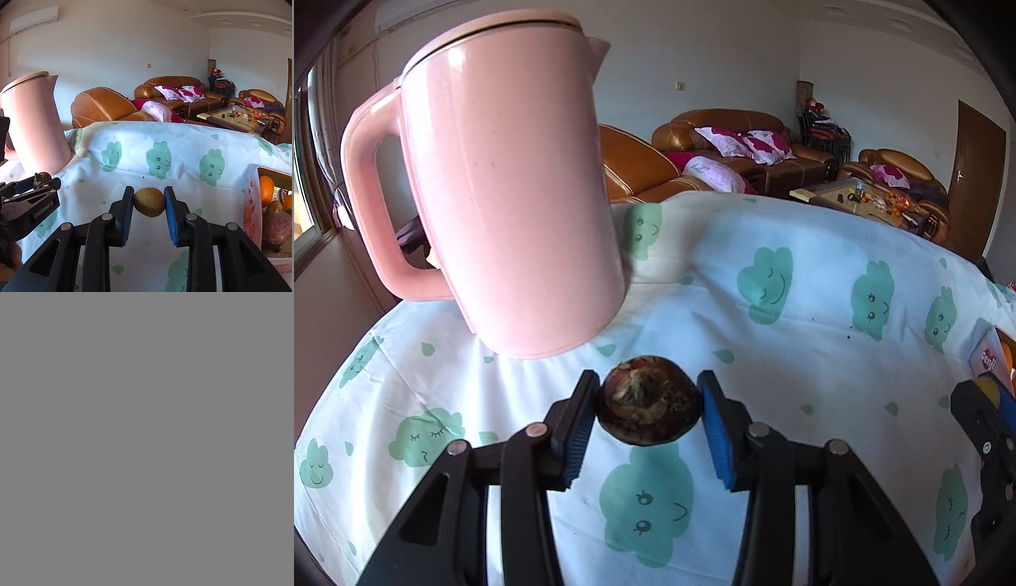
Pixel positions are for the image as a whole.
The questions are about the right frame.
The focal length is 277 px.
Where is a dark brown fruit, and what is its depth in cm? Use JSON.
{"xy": [649, 406], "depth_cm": 9.4}
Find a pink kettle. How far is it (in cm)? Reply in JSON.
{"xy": [506, 190], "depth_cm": 11.6}
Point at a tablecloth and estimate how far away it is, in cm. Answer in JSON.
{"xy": [813, 343], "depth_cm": 17.2}
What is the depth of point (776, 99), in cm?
261.3
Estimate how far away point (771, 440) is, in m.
0.070
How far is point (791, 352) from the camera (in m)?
0.168
